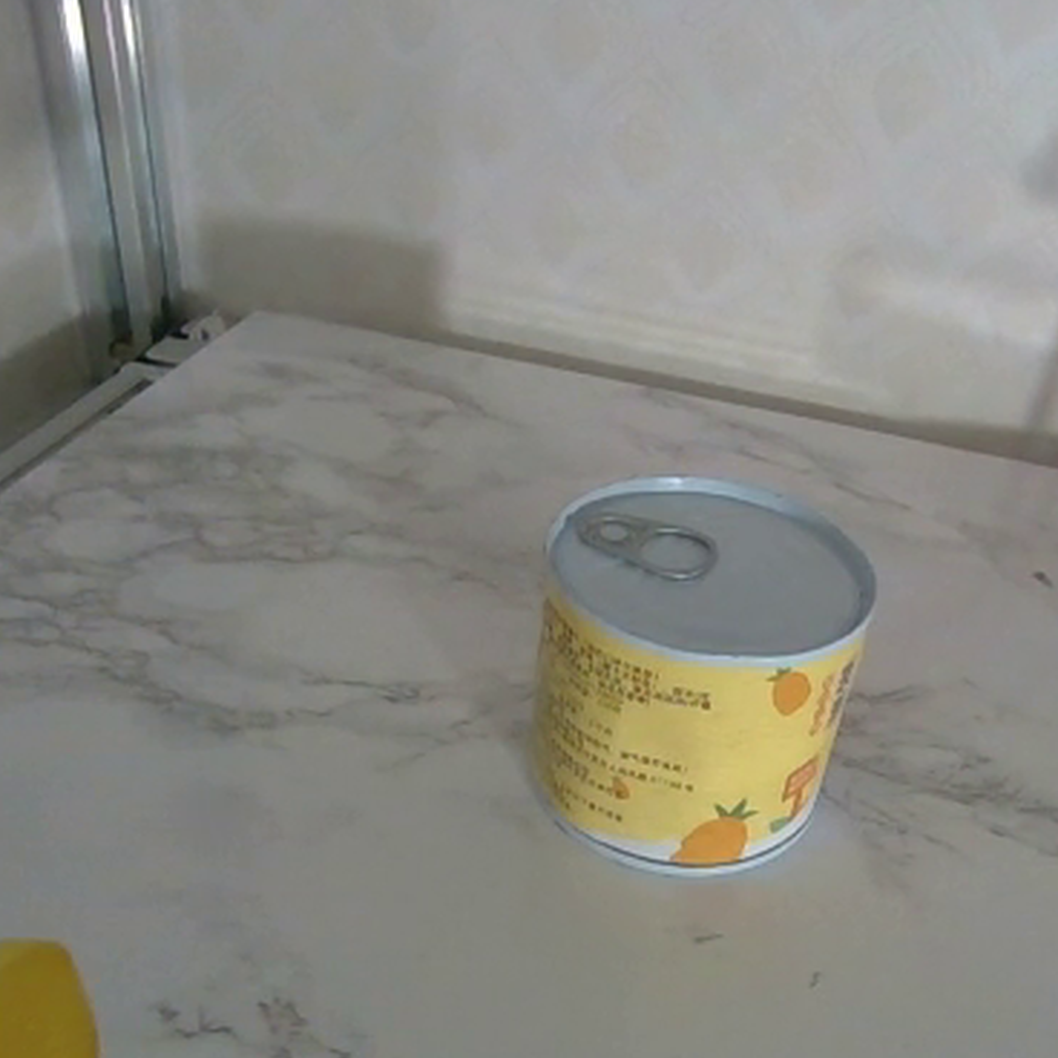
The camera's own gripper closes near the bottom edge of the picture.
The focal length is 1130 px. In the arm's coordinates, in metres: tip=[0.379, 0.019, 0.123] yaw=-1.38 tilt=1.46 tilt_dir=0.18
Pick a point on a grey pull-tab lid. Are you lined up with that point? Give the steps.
Grey pull-tab lid: at (748, 570)
Going straight down, the gripper lands: below the picture
Offset right in the picture ≈ 0.026 m
Offset up in the picture ≈ 0.158 m
Picture right, in the arm's axes = (cos(yaw), sin(yaw)) = (cos(-1.38), sin(-1.38)) = (0.190, -0.982)
Picture up, in the arm's axes = (-sin(yaw), cos(yaw)) = (0.982, 0.190)
Move = offset right * picture right + offset up * picture up = 0.026 * (0.190, -0.982) + 0.158 * (0.982, 0.190) = (0.160, 0.004) m
Goal = tip + move = (0.379, 0.019) + (0.160, 0.004) = (0.539, 0.023) m
Distance to move = sqrt(0.160^2 + 0.004^2) = 0.160 m
Lined up (within 0.02 m)? 0.160 >= 0.02, so no
